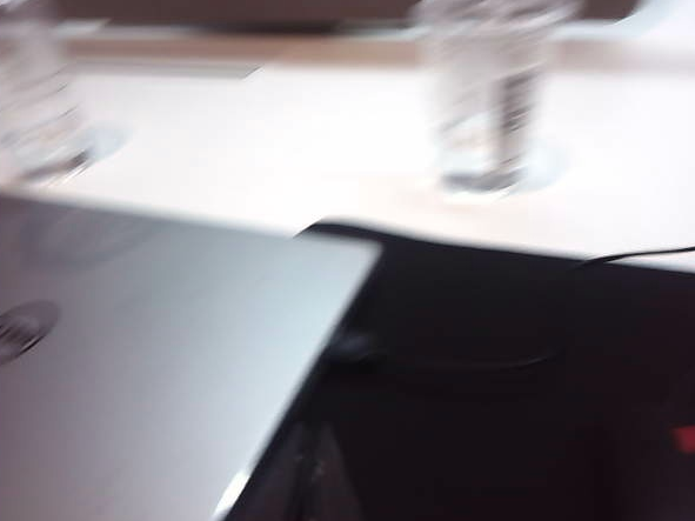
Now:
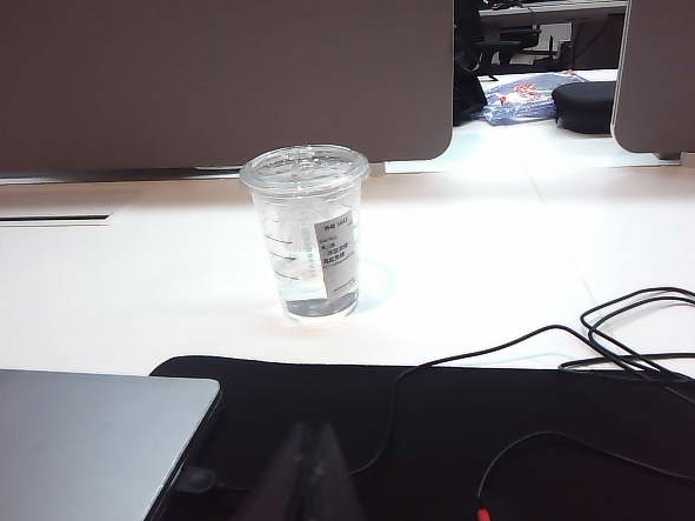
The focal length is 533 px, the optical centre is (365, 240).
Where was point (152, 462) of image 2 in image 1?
[311, 320]
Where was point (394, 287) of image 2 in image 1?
[560, 169]
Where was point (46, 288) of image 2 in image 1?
[191, 143]
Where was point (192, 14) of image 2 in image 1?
out of view
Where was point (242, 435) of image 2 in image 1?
[399, 306]
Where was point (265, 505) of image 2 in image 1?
on the gripper
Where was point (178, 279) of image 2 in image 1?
[318, 143]
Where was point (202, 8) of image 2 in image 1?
out of view
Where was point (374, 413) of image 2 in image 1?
[546, 302]
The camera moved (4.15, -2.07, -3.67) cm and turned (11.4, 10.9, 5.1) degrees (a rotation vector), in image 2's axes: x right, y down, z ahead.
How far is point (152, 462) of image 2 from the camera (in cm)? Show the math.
Same point in image 1: (311, 320)
Lens distortion: small
Without the rotation = (311, 320) rotated by (-11.4, -10.9, -5.1) degrees = (212, 449)
Parallax in x = 212 - 152 = 60 px
Pixels from centre = 212 - 365 = -153 px
Depth = (focal length × move right - pixels from centre × move ahead) / parallax = (533 × 4.15 - (-153) × (-3.67)) / 60 = (2211.95 - 561.51) / 60 = 1650.44 / 60 = 27.5 cm
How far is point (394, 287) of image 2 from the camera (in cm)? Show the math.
Same point in image 1: (560, 169)
Lens distortion: small
Without the rotation = (560, 169) rotated by (-11.4, -10.9, -5.1) degrees = (448, 265)
Parallax in x = 448 - 394 = 54 px
Pixels from centre = 448 - 365 = 83 px
Depth = (focal length × move right - pixels from centre × move ahead) / parallax = (533 × 4.15 - 83 × (-3.67)) / 54 = (2211.95 - (-304.61)) / 54 = 2516.56 / 54 = 46.6 cm
